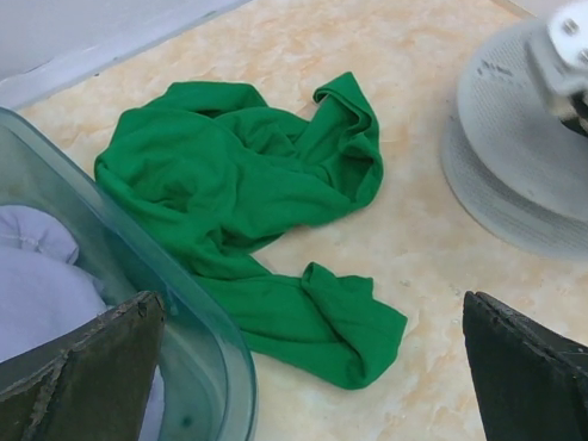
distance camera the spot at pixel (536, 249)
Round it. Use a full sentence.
The distance from the camera to the spot at pixel (536, 249) is 40 centimeters.
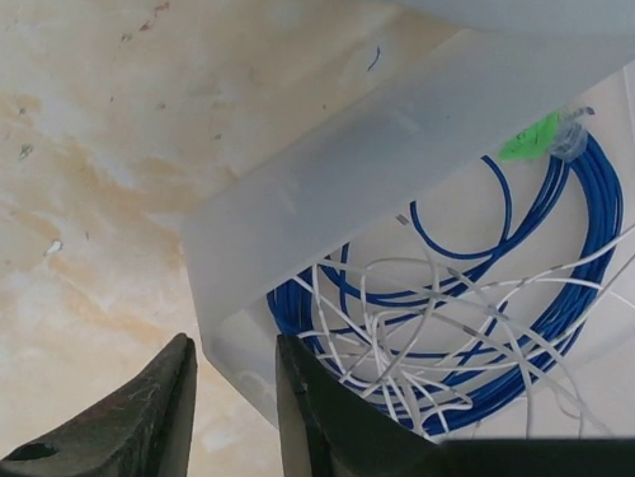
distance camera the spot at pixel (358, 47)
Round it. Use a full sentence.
The distance from the camera to the spot at pixel (358, 47) is 16 centimeters.
